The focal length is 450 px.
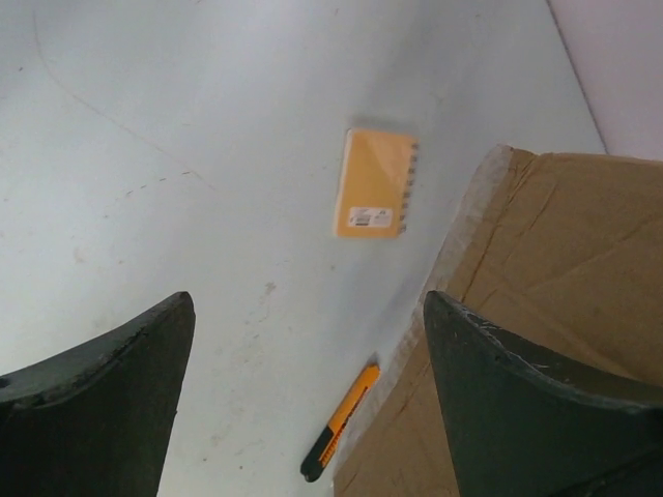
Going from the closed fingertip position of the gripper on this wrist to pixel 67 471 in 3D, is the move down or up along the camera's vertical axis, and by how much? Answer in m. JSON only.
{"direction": "down", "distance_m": 0.019}

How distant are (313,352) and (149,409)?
38.9cm

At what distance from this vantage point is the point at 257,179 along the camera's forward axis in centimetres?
39.1

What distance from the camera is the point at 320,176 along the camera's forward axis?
0.42 meters

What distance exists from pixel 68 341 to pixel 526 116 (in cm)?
54.5

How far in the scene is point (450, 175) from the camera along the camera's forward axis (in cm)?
51.3

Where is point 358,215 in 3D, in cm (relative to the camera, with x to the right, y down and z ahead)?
(2.8, -3.4, 46.1)

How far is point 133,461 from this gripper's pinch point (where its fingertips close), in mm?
70

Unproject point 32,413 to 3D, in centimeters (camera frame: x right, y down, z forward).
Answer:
(-4.4, 2.4, 6.3)

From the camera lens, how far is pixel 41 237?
31.5cm

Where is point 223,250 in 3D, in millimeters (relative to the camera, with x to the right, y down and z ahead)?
(-97, 1, 394)

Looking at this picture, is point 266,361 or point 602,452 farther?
point 266,361

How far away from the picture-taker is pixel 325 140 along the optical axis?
1.360ft

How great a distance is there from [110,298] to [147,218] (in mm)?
72

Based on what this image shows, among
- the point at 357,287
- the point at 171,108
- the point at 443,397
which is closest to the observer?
the point at 443,397

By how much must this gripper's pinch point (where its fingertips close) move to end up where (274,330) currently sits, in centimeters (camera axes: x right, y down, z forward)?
(-5.1, 6.6, 30.2)

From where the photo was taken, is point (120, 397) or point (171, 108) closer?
point (120, 397)

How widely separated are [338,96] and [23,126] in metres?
0.25

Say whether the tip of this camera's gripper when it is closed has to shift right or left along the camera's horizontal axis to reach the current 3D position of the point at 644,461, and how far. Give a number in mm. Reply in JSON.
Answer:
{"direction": "right", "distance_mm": 46}

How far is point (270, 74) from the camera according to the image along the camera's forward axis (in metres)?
0.37

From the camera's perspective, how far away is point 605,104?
0.58 metres

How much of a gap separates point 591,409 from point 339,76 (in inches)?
15.11

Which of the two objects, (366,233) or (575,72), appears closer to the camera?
(366,233)

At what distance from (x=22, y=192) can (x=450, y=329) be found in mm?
311

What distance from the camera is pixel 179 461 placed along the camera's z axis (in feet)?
1.45

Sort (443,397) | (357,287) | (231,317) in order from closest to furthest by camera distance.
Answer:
(443,397) → (231,317) → (357,287)

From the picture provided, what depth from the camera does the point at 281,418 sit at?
0.49 m
